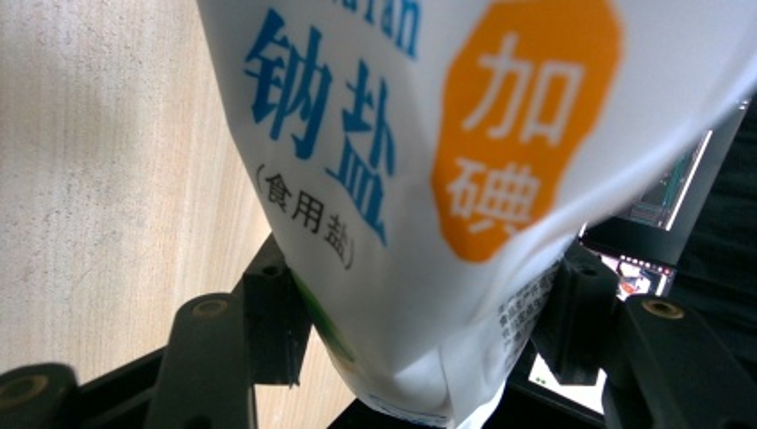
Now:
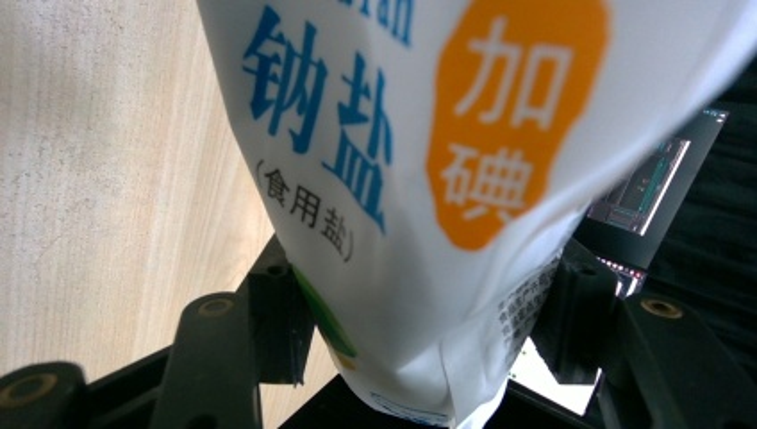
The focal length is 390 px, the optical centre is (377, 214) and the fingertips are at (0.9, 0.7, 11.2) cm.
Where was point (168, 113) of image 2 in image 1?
[188, 141]
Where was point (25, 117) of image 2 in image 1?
[54, 156]
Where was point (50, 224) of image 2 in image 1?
[81, 258]
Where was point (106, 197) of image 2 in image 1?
[131, 228]
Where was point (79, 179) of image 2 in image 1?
[106, 212]
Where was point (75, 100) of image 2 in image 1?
[100, 136]
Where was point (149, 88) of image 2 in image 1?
[168, 118]
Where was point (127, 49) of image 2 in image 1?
[147, 82]
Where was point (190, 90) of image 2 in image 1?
[208, 117]
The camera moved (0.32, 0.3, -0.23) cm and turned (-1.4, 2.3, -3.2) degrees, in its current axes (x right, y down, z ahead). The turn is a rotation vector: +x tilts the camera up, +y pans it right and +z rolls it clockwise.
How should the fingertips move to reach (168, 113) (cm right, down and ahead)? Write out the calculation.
Same point in image 1: (188, 141)
Lens distortion: small
With the camera's turn undone = (188, 141) rotated by (1.4, -2.3, 3.2) degrees = (172, 118)
Parallax in y = 118 - 113 = 5 px, too small to triangulate
Depth ≈ 17.2 cm
Right of the camera = (x - centre x) · depth / focal length = (168 - 377) · 17.2 / 390 = -9.2 cm
Down from the camera = (y - centre y) · depth / focal length = (113 - 214) · 17.2 / 390 = -4.5 cm
Offset = (right, down, depth) - fingertips = (-9.2, -4.5, 17.2) - (0.9, 0.7, 11.2) = (-10.1, -5.2, 6.0) cm
Between the fingers? no
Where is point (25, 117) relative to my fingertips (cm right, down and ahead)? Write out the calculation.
Same point in image 1: (54, 156)
Lens distortion: small
With the camera's turn undone = (54, 156) rotated by (1.4, -2.3, 3.2) degrees = (29, 125)
Parallax in y = 125 - 117 = 8 px, too small to triangulate
Depth ≈ 12.9 cm
Right of the camera ≈ -11.8 cm
Down from the camera ≈ -3.2 cm
Offset = (right, down, depth) - fingertips = (-11.8, -3.2, 12.9) - (0.9, 0.7, 11.2) = (-12.7, -3.9, 1.7) cm
Between the fingers? no
